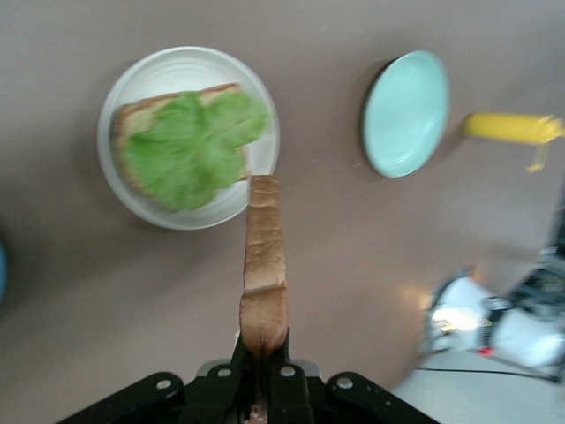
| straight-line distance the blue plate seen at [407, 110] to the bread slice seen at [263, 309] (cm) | 55.9 |
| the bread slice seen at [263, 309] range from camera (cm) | 13.4 |
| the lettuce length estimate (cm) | 16.4 |
